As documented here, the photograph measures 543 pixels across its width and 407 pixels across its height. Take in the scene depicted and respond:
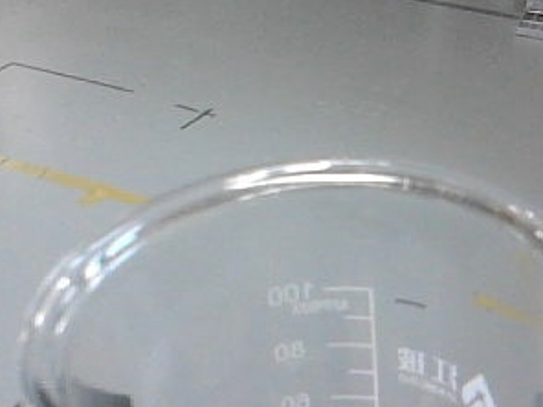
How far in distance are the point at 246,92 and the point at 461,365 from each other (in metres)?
2.467

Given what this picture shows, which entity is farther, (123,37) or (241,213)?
(123,37)

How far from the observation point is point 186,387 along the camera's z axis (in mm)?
120

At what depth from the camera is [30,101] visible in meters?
2.509

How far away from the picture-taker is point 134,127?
2384 mm

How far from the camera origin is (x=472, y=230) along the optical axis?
12.5 cm

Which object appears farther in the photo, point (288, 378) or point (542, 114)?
point (542, 114)

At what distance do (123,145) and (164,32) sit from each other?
2.501 feet

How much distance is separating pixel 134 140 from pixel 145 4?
979 millimetres

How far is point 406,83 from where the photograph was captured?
261.7 cm

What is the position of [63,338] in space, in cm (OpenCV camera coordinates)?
(-2.4, 1.5, 10.4)

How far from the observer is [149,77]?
8.682ft

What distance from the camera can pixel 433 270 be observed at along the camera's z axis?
4.97 inches

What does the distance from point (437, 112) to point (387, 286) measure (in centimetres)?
238.7

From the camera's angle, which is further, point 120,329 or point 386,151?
point 386,151

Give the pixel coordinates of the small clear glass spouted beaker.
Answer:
[358,360]

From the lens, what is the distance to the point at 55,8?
311.5 cm

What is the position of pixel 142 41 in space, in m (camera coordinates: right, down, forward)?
(-0.402, -0.508, 2.870)
